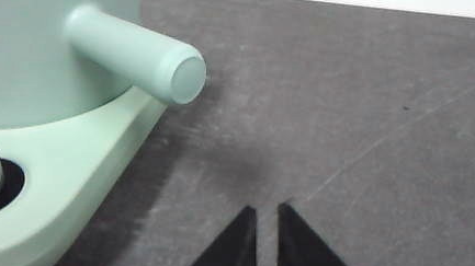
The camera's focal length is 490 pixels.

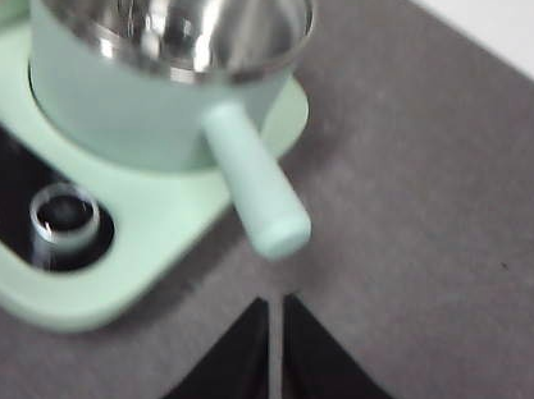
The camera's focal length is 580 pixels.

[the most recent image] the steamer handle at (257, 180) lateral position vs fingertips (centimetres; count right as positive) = -0.9
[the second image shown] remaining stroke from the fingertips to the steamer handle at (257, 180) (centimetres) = 16.4
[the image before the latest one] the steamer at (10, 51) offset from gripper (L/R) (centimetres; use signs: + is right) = -13.7
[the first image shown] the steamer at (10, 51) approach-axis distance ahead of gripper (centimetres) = 15.4
